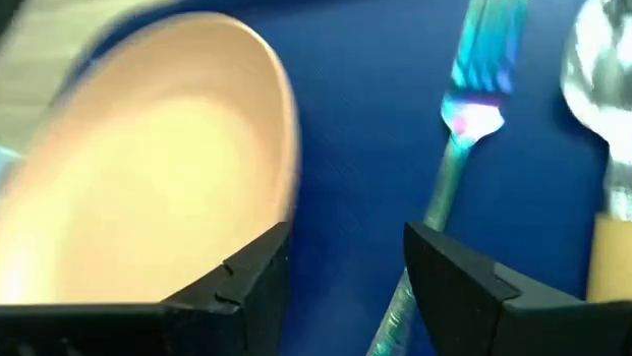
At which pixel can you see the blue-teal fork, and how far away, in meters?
[467, 115], 0.161 meters

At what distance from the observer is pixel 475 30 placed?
0.576ft

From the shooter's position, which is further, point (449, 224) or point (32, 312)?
point (449, 224)

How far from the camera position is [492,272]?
6.9 cm

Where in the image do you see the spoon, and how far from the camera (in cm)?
(610, 106), 13.2 cm

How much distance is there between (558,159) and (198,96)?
0.216 meters

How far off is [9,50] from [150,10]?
28.7 centimetres

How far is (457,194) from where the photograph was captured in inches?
5.95

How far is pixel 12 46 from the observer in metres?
0.437

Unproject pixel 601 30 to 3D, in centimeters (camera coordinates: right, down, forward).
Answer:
(12.7, -6.6, 14.4)

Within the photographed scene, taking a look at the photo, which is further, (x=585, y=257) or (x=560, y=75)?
(x=560, y=75)

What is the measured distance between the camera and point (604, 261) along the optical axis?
0.116m

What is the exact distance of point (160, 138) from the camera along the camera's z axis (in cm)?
24.2

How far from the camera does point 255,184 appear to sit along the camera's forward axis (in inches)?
7.51

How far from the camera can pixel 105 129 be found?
255mm

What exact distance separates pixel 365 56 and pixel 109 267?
0.702 feet

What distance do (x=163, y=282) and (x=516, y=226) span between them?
19.1cm

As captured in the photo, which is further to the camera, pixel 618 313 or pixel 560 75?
pixel 560 75

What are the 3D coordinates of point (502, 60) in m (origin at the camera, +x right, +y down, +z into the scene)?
(0.094, -0.059, 0.164)
